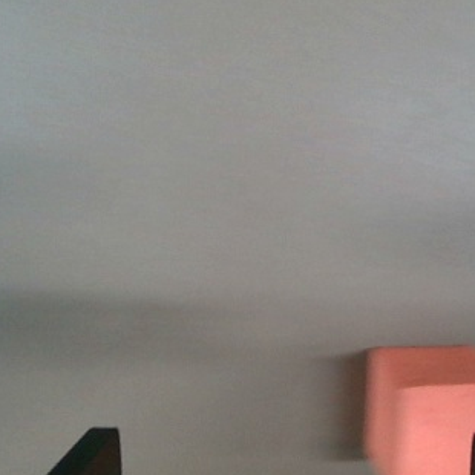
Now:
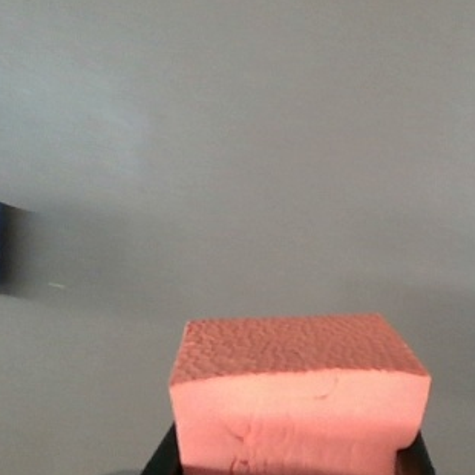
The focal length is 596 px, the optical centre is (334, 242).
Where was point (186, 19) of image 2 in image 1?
out of view
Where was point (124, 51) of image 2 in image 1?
out of view
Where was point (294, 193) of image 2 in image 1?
out of view
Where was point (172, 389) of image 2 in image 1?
moved
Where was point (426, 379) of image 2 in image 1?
moved
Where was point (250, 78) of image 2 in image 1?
out of view
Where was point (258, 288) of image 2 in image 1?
out of view
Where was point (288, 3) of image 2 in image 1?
out of view
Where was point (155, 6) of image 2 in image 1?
out of view
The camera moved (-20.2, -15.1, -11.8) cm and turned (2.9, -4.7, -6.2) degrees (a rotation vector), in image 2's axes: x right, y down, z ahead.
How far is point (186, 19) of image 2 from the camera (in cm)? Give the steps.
Match in image 1: out of view, so can't triangulate
Estimated depth ≈ 39.4 cm
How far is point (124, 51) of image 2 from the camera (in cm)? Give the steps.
Match in image 1: out of view, so can't triangulate
Estimated depth ≈ 39.4 cm
